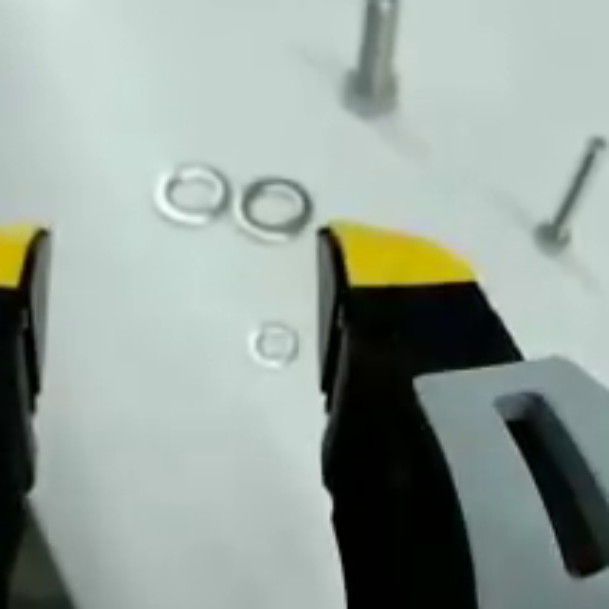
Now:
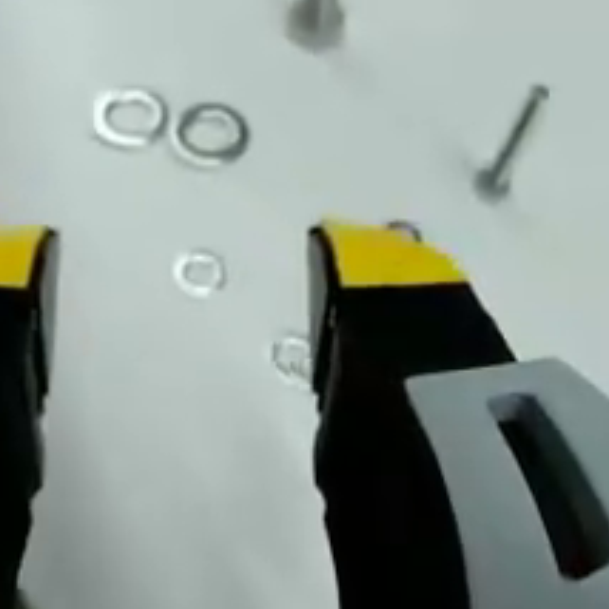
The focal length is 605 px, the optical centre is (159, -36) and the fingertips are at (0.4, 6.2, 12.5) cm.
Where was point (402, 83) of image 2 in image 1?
[460, 145]
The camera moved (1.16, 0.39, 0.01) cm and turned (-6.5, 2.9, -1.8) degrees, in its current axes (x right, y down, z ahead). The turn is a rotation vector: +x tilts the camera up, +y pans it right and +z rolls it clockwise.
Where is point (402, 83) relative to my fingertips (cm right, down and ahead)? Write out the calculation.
In image 1: (460, 145)
Lens distortion: too large to triangulate
Estimated depth ≈ 27.9 cm
Right of the camera ≈ 12.0 cm
Down from the camera ≈ 5.9 cm
Offset = (right, down, depth) − fingertips = (12.0, 5.9, 27.9) − (0.4, 6.2, 12.5) = (11.6, -0.3, 15.4) cm
Between the fingers? no
